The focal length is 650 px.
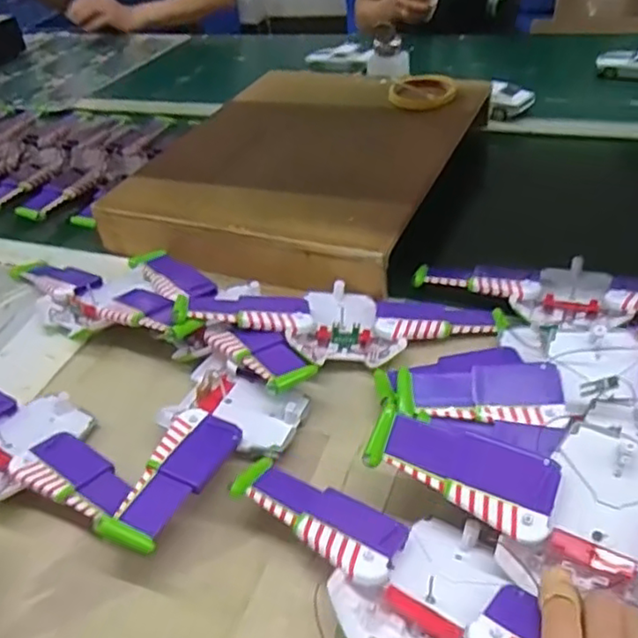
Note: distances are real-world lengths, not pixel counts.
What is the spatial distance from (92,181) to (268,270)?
358 millimetres

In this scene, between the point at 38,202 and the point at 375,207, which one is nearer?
the point at 375,207

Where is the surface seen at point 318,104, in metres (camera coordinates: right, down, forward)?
(-0.001, -0.285, 0.859)

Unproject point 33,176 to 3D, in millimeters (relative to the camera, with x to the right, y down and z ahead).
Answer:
(-404, -201, 914)

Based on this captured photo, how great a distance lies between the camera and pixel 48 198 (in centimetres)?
85.2

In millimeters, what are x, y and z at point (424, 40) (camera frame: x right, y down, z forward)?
(220, -581, 1348)

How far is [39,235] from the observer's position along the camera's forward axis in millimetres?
870

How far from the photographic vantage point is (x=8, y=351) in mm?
647

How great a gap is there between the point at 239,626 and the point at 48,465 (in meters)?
0.191

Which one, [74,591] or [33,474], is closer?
[74,591]

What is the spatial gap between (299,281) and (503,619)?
38.0 cm

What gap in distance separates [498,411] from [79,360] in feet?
1.285

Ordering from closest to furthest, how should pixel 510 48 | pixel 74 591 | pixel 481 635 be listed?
1. pixel 481 635
2. pixel 74 591
3. pixel 510 48

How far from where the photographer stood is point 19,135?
103.8 cm

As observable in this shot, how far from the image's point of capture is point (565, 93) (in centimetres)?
101.9

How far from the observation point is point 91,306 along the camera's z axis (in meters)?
0.637

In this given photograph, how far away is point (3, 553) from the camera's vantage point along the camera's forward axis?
452 millimetres

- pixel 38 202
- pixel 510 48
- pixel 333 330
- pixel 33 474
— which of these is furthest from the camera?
pixel 510 48

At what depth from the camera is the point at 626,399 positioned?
45.2cm

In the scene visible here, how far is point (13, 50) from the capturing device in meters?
1.528

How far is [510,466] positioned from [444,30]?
1.172m

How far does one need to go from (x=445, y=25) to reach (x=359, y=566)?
48.79 inches

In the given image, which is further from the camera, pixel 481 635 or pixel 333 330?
pixel 333 330
